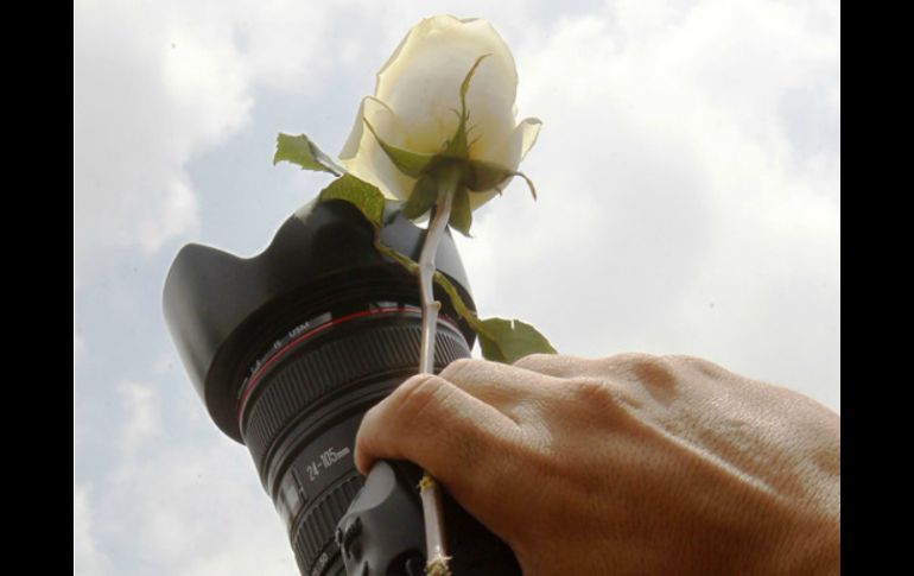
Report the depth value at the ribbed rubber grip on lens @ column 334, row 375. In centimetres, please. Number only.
51.5
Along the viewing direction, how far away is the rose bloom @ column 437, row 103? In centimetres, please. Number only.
51.4
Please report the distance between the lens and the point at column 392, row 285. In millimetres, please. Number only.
538
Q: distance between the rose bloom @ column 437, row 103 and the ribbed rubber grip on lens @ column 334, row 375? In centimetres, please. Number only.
9.9
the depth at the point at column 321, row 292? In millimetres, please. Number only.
530
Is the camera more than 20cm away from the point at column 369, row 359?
yep
